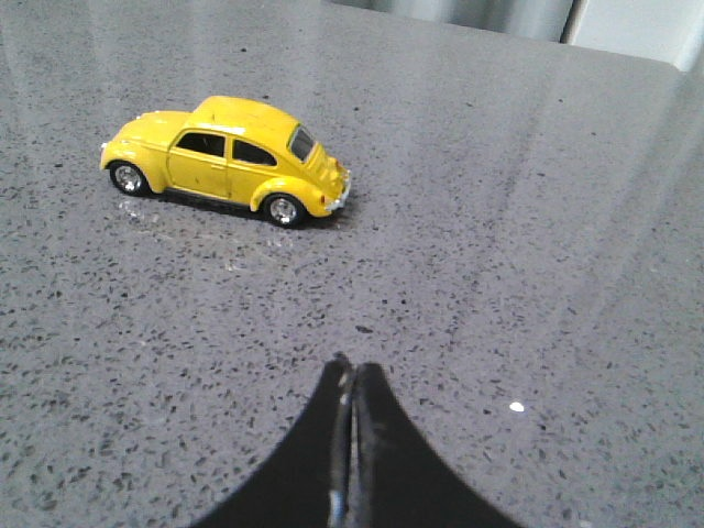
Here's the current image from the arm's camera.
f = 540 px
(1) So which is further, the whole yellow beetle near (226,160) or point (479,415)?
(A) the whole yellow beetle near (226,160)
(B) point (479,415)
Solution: A
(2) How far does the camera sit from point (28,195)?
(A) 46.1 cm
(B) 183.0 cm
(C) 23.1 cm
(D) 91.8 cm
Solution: C
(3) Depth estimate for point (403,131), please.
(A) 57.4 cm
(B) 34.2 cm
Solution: B
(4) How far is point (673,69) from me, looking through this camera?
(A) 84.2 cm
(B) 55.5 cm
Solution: B
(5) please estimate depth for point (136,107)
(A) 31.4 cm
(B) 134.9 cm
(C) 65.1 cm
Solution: A
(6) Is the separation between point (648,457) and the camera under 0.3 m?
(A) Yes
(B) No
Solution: A
